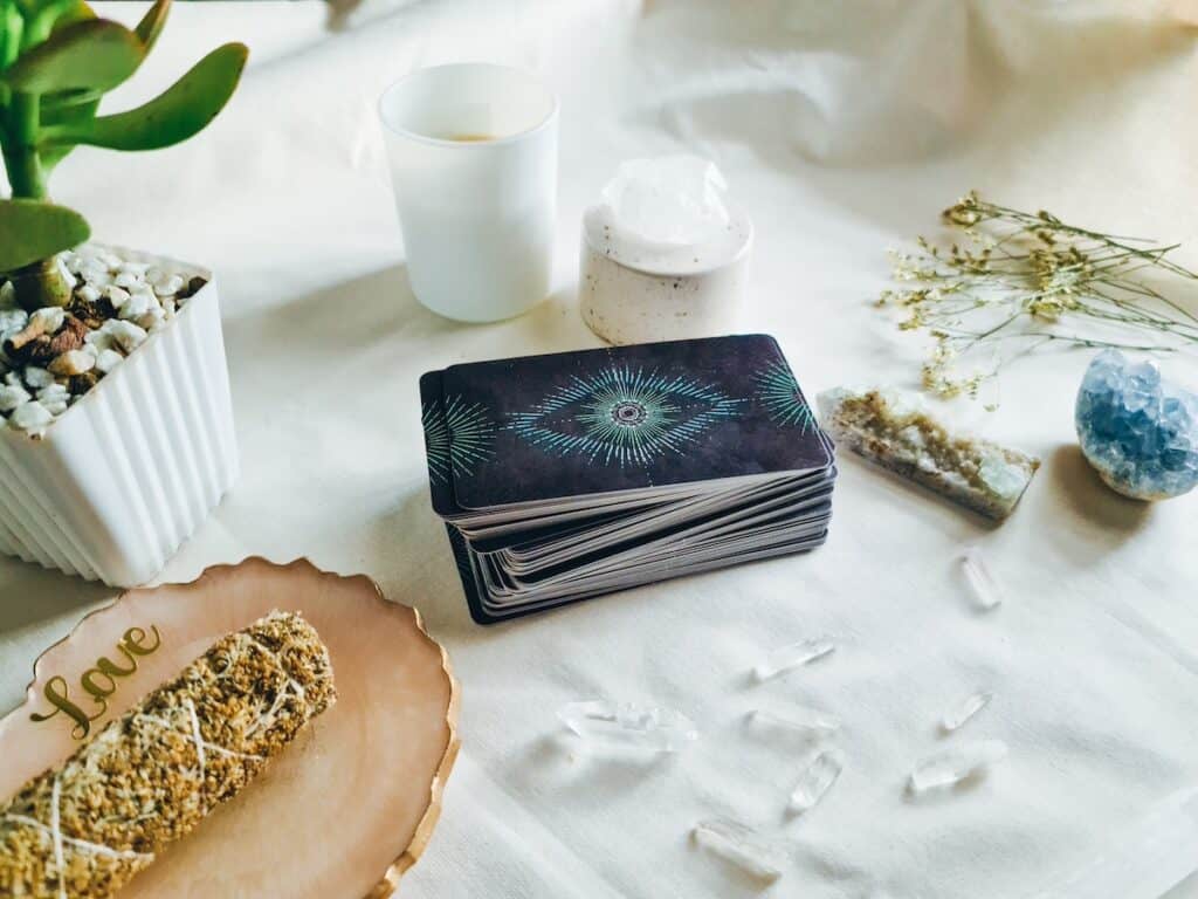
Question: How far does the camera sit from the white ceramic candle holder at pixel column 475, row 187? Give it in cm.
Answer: 54.0

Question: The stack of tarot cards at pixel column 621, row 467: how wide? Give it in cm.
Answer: 7.2

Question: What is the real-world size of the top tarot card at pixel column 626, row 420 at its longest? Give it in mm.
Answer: 112

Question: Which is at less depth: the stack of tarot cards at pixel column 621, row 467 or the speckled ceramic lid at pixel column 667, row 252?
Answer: stack of tarot cards

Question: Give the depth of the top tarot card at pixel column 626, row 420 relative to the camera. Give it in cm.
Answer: 49.0

